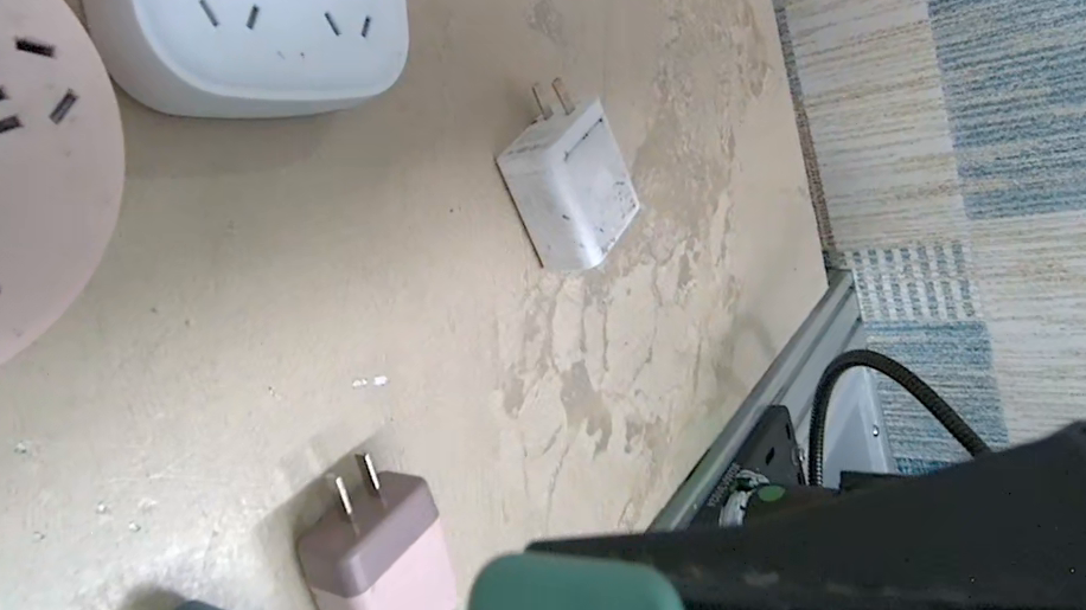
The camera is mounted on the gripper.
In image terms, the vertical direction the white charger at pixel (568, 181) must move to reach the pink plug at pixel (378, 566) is down.
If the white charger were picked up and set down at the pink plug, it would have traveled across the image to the left.
